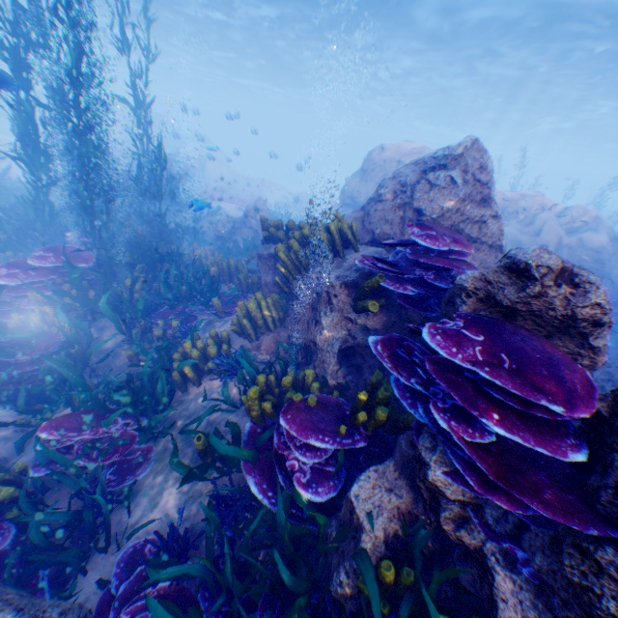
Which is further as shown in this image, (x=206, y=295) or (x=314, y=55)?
(x=314, y=55)

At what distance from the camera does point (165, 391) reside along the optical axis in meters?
4.59

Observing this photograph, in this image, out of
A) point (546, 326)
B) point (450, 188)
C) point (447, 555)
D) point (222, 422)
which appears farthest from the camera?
point (450, 188)

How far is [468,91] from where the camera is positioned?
29453mm

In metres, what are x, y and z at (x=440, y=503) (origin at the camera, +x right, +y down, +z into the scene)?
(1.07, 1.57, 2.50)

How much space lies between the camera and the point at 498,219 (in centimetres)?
550

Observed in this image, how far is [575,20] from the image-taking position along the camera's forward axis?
15.8m

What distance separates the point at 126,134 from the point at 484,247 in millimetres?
34013

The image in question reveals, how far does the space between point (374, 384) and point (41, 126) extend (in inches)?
1627

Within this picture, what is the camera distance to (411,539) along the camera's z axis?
8.68 ft

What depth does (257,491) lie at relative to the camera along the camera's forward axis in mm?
3277

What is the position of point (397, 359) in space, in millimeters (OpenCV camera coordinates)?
(816, 468, 2854)

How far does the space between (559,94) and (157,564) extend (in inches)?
1510

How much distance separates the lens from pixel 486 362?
200 cm

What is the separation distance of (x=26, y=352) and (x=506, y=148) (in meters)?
73.0

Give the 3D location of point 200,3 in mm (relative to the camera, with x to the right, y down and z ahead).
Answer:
(-7465, -21002, 21234)

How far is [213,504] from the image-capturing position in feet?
10.8

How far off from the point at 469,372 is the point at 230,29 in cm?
3303

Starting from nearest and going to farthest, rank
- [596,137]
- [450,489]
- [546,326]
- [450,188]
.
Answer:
[450,489]
[546,326]
[450,188]
[596,137]

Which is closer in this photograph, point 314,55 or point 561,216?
point 561,216

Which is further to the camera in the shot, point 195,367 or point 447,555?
point 195,367

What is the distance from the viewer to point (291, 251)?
17.7ft

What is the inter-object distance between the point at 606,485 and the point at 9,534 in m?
5.22
